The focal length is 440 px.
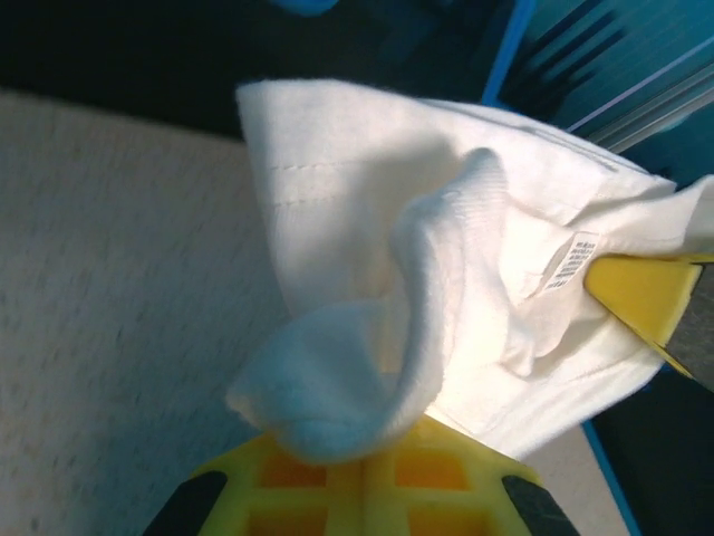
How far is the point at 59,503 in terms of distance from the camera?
0.711ft

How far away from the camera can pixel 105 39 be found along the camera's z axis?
0.929 feet

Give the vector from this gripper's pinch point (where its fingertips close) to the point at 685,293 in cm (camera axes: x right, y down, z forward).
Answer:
(12.7, -2.4, 7.5)

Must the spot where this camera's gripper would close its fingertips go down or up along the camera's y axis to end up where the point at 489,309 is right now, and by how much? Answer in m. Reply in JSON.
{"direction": "up", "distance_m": 0.025}

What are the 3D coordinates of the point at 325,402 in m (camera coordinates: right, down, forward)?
(-0.005, 0.022, 0.071)

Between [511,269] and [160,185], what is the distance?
0.288 m

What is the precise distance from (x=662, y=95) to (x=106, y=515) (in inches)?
30.84

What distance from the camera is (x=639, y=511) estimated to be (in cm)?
65.6

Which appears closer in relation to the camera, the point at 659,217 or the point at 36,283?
the point at 659,217

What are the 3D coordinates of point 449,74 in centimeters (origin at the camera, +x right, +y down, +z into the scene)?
(9.3, -19.4, 43.5)

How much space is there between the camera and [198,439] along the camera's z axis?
274 millimetres

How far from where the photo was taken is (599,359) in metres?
0.188

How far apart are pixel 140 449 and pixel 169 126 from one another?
0.836 ft

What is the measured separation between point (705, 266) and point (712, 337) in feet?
0.096

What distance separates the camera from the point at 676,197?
17.0 cm

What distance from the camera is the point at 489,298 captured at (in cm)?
9.7

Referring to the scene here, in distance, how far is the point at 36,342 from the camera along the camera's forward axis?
23.8 cm

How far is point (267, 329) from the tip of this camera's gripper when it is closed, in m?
0.263

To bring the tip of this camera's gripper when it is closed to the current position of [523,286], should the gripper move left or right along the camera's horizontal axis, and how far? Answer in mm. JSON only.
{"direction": "right", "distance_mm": 55}

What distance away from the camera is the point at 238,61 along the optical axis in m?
0.336

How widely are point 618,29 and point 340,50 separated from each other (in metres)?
0.314

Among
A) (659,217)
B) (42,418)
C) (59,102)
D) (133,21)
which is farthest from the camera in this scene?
(59,102)

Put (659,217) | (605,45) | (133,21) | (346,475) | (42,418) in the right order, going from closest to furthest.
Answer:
1. (346,475)
2. (659,217)
3. (42,418)
4. (133,21)
5. (605,45)

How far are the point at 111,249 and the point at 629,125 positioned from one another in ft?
2.319

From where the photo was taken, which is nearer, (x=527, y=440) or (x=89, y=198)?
(x=527, y=440)

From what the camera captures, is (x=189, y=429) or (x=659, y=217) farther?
(x=189, y=429)

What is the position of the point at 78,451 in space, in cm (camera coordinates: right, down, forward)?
(-14.9, 9.9, 23.0)
